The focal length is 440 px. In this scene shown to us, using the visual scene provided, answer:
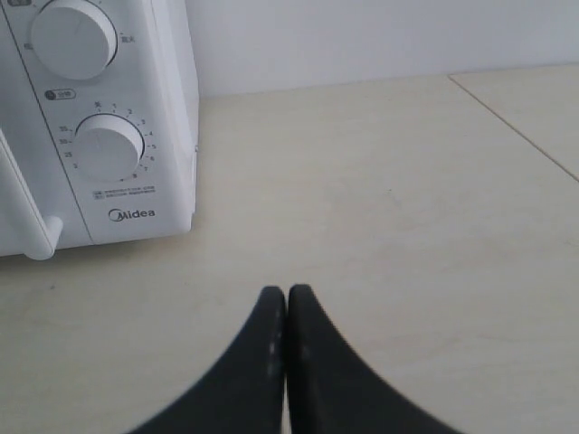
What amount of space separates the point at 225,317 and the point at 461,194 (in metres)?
0.26

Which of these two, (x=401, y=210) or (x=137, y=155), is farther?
(x=401, y=210)

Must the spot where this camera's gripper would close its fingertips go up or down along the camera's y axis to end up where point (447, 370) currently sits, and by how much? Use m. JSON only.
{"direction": "down", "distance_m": 0.078}

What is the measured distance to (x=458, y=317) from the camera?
32.1 centimetres

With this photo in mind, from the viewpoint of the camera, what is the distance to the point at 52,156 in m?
0.32

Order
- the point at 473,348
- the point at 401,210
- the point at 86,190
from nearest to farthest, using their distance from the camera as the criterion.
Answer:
the point at 473,348
the point at 86,190
the point at 401,210

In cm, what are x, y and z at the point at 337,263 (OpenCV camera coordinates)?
(4.2, 5.4, 37.1)

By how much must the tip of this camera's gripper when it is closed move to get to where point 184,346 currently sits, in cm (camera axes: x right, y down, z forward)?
(-7.2, 7.1, 19.2)

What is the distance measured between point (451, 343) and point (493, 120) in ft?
1.19

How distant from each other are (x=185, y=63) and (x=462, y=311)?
1.121 feet

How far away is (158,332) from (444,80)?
564 mm

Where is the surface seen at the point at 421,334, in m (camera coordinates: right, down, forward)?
(0.092, 0.094, 0.311)

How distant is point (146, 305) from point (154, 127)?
0.14m

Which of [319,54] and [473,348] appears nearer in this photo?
[473,348]

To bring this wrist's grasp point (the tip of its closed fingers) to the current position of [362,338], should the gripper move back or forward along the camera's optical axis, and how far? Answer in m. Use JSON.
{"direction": "forward", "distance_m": 0.191}

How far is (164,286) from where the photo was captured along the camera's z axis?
359 mm

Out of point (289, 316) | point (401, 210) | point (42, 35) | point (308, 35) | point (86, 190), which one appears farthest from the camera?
point (308, 35)

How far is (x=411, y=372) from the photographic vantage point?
0.29m

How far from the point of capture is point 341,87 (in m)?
0.68

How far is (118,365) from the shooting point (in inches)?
11.89

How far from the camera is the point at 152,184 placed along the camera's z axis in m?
0.35

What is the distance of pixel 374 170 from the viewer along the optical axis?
48.6 cm

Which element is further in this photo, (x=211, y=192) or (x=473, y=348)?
(x=211, y=192)

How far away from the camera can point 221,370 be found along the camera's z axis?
7.7 centimetres

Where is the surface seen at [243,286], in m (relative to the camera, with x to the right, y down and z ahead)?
(-0.035, 0.070, 0.355)

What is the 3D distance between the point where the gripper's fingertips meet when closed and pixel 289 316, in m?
0.02

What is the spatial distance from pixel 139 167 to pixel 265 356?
28.2 cm
